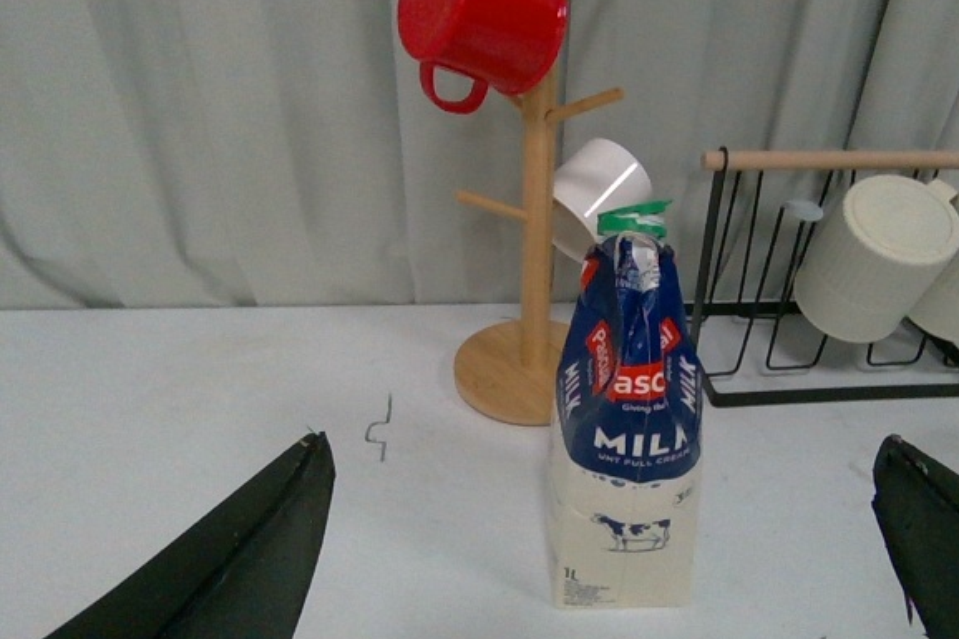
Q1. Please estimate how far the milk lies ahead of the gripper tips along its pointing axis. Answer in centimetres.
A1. 12.9 cm.

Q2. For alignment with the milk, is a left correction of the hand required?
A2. No.

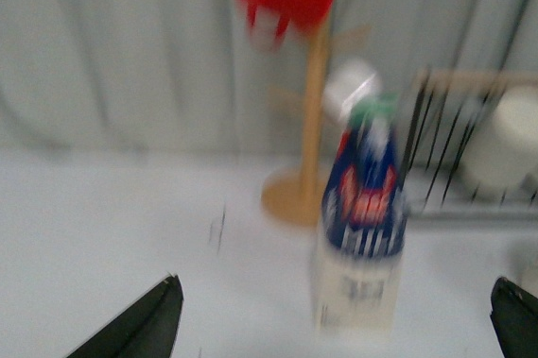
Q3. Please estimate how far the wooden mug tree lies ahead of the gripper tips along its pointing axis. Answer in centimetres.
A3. 34.5 cm.

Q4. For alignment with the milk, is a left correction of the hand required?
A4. No.

